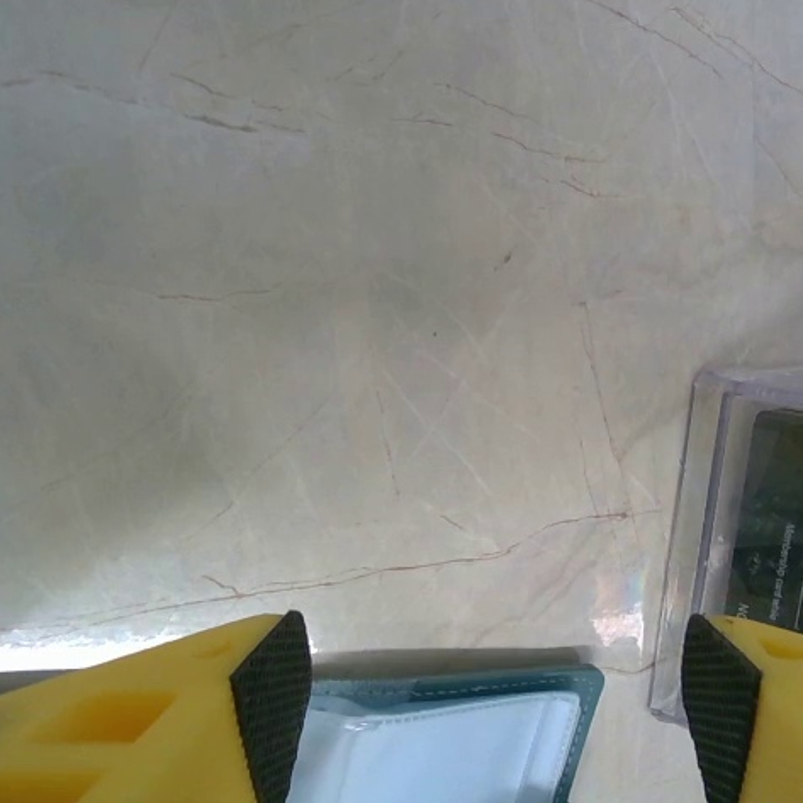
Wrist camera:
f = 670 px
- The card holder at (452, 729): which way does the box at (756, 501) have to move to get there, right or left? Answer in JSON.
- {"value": "left"}
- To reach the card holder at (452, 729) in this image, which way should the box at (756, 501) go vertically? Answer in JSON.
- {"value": "down"}
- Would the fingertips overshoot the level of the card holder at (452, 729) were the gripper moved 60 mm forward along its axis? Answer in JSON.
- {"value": true}
